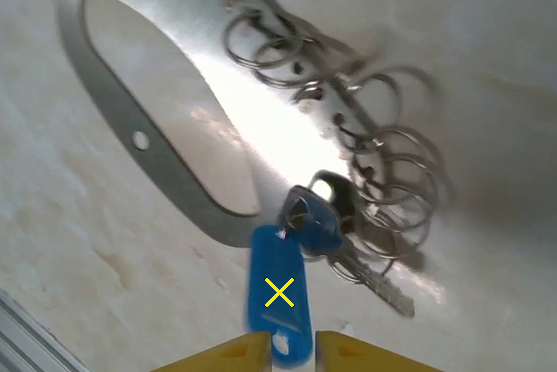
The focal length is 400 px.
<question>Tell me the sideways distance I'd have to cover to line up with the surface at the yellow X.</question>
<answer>Left by 0.004 metres.</answer>
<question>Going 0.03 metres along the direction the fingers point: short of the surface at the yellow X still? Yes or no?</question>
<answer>No.</answer>
